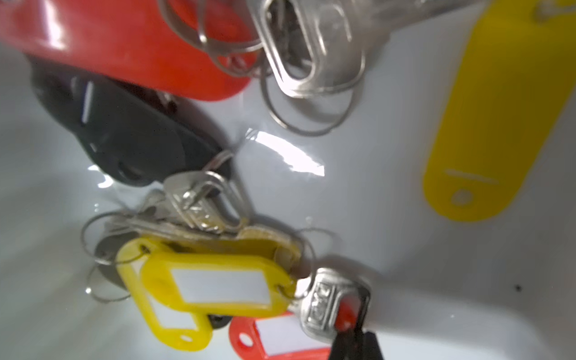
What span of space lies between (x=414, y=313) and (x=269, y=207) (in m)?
0.056

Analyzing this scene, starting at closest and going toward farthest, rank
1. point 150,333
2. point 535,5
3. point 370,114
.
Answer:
point 535,5, point 370,114, point 150,333

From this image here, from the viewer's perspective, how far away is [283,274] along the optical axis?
0.092 m

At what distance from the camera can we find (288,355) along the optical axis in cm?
11.6

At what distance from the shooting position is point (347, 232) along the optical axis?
0.281 feet

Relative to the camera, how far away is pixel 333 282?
0.093 m

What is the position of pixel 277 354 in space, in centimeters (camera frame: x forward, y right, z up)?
(11.9, -0.3, -6.2)

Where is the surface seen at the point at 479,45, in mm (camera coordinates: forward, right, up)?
(53, 37, 25)

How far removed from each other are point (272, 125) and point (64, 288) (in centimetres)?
8.4

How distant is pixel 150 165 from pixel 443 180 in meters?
0.075

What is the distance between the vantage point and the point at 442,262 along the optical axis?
80 mm

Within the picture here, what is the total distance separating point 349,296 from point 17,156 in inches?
3.77

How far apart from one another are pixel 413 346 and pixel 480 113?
7.7cm

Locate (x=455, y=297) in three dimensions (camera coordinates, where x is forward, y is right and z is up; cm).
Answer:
(8.4, 5.1, -3.3)

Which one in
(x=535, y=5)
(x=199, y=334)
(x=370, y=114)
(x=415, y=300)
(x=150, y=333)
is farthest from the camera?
(x=150, y=333)

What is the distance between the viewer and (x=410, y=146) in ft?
0.225

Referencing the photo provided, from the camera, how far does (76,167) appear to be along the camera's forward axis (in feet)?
0.330

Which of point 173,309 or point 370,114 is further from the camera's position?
point 173,309

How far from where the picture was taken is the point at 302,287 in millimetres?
97

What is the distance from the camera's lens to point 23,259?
0.319 ft

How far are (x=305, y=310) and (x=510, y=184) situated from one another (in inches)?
2.76

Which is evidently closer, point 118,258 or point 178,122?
point 178,122

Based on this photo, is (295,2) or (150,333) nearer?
(295,2)
